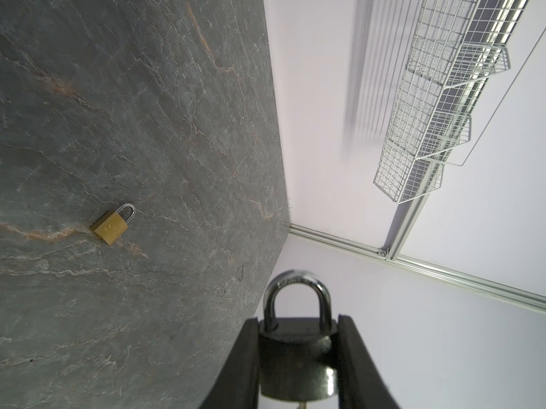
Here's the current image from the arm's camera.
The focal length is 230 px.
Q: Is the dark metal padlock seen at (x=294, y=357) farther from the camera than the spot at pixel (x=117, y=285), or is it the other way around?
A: spot at pixel (x=117, y=285)
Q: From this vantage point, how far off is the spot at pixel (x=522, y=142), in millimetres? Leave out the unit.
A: 391
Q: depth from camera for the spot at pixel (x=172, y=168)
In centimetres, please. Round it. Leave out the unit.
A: 31
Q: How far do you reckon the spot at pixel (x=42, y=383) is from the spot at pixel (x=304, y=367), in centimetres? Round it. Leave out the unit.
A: 30
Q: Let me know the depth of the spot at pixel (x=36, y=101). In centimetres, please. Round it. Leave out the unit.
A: 18
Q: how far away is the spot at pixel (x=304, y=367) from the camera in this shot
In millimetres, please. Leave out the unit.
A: 68
